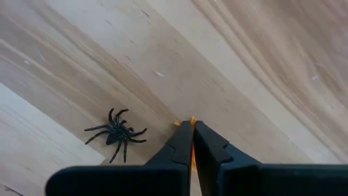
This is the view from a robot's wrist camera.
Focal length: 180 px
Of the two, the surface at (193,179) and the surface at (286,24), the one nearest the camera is the surface at (286,24).
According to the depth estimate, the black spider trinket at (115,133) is 0.107 m from the camera.
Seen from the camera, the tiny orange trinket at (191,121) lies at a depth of 0.108 m.
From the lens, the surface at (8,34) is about 0.093 m away.
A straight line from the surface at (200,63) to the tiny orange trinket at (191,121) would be 0.035 m long.
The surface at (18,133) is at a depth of 0.105 m.
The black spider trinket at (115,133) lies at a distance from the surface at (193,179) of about 0.060 m.
